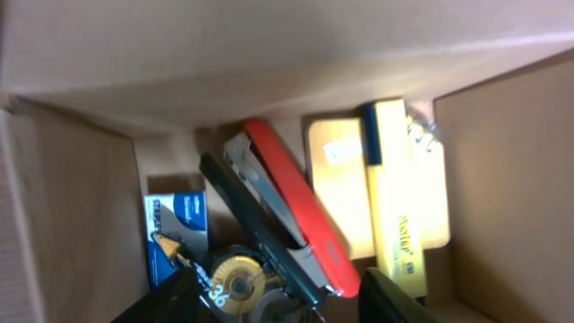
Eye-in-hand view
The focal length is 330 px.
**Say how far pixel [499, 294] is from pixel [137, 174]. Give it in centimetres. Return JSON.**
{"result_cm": 20.5}

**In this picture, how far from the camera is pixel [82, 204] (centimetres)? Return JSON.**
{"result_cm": 10.8}

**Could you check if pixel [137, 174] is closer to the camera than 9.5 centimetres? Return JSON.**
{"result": false}

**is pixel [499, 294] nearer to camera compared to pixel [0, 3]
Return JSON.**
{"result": false}

